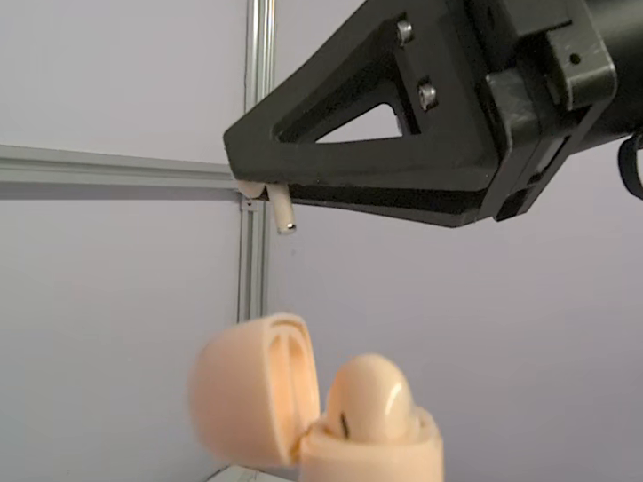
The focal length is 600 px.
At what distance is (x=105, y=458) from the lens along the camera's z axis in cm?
70.3

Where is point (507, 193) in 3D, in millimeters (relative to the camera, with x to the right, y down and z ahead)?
(60, -14, 184)

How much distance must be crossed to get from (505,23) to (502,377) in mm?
670

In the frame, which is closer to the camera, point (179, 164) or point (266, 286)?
point (179, 164)

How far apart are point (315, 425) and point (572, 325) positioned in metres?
0.699

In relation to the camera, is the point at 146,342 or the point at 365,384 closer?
the point at 365,384

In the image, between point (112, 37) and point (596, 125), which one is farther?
point (112, 37)

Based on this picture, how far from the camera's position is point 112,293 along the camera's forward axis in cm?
68.9

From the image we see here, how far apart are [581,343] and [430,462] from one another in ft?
2.298

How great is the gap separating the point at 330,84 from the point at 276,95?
0.017 m

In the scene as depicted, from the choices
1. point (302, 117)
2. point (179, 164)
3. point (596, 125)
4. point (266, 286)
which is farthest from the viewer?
point (266, 286)

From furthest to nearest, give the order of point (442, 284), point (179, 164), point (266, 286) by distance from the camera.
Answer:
point (266, 286) > point (442, 284) > point (179, 164)

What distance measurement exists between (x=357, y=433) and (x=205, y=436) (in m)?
0.024

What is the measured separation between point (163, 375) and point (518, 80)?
2.287 ft

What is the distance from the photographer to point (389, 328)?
2.702ft

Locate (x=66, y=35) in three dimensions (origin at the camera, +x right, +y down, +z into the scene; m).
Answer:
(-0.243, -0.187, 0.606)

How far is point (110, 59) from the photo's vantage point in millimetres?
657

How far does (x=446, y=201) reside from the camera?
197 mm

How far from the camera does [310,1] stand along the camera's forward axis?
84.8cm

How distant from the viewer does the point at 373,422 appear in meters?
0.085

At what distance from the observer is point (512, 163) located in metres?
0.161

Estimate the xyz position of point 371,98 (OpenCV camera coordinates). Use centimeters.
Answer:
(1.9, -4.8, 21.4)

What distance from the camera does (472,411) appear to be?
77.6cm
